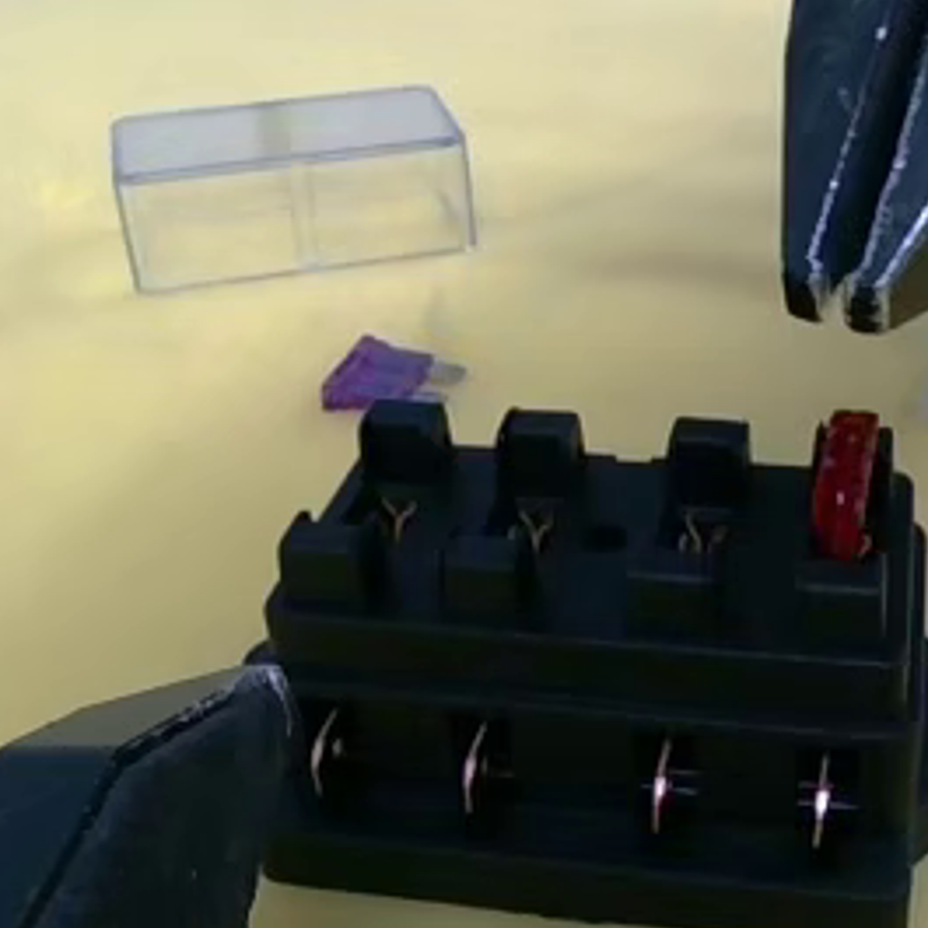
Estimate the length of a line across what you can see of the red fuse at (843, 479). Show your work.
True span ≈ 1.4 cm
Edges: (837, 558), (850, 412)
Span in pixels = sqrt((850 - 837)^2 + (558 - 412)^2) = 147 px
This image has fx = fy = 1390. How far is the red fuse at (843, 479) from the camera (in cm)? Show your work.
Distance from the camera = focal length * true span / span in pixels = 1390 * 1.4 / 147 = 13.2 cm
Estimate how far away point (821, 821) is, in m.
0.131
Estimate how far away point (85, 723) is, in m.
0.083
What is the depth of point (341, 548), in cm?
13.0
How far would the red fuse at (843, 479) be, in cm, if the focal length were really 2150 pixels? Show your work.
Distance from the camera = focal length * true span / span in pixels = 2150 * 1.4 / 147 = 20.5 cm
